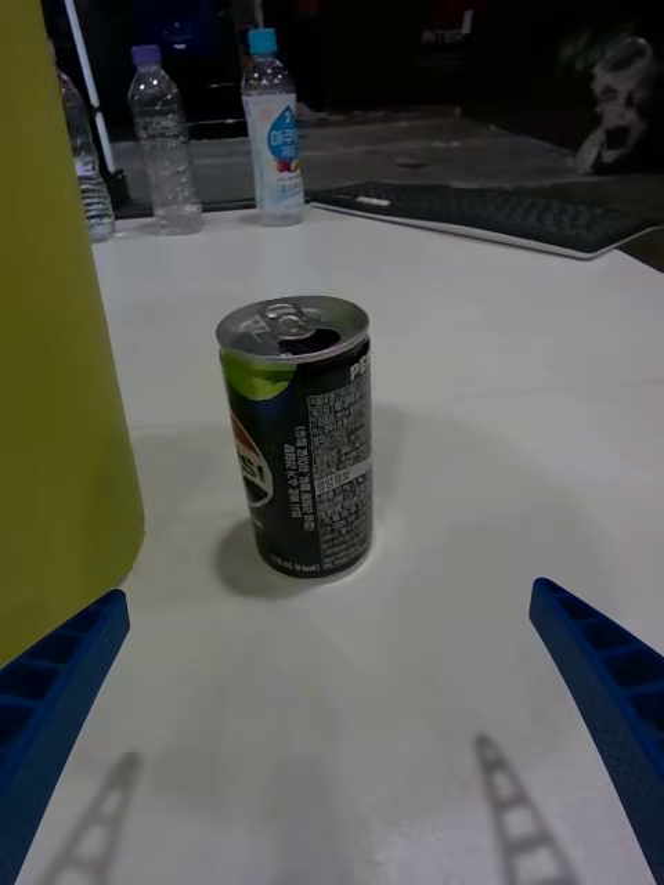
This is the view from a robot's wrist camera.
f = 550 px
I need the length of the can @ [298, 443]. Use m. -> 0.11 m
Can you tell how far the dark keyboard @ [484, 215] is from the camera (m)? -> 0.62 m
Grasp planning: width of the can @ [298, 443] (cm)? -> 5 cm
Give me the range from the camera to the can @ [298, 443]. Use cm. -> 18 cm
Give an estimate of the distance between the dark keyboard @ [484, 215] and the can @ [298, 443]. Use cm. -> 55 cm
